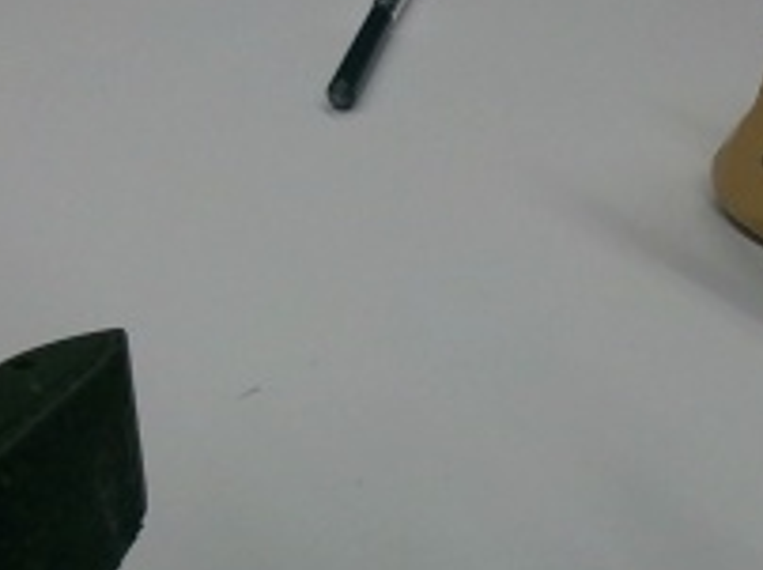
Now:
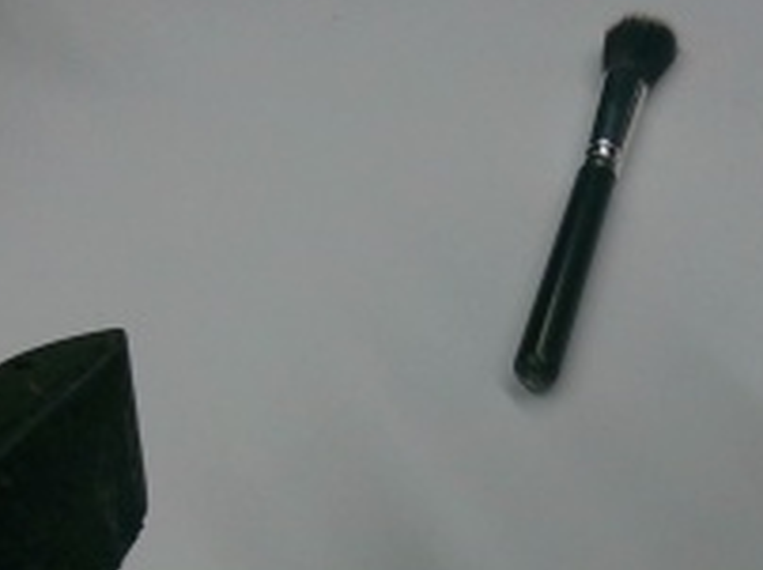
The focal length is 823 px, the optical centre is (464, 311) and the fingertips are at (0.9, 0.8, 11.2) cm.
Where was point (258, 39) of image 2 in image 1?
out of view
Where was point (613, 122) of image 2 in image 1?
out of view
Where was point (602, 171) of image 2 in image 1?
[383, 11]
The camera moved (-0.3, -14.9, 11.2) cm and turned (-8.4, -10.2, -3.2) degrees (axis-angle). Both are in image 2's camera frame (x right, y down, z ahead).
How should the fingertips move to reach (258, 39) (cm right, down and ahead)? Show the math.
Match in image 1: out of view, so can't triangulate
Depth ~ 30.3 cm
Right of the camera = (x - centre x) * depth / focal length = (258 - 464) * 30.3 / 823 = -7.6 cm
Down from the camera = (y - centre y) * depth / focal length = (39 - 311) * 30.3 / 823 = -10.0 cm
Offset = (right, down, depth) - fingertips = (-7.6, -10.0, 30.3) - (0.9, 0.8, 11.2) = (-8.5, -10.8, 19.1) cm
Would closing now pinch that exact spot? no
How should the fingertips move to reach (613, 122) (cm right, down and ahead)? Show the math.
Match in image 1: out of view, so can't triangulate
Depth ~ 25.5 cm
Right of the camera = (x - centre x) * depth / focal length = (613 - 464) * 25.5 / 823 = 4.6 cm
Down from the camera = (y - centre y) * depth / focal length = (122 - 311) * 25.5 / 823 = -5.9 cm
Offset = (right, down, depth) - fingertips = (4.6, -5.9, 25.5) - (0.9, 0.8, 11.2) = (3.7, -6.7, 14.3) cm
Would closing now pinch that exact spot? no
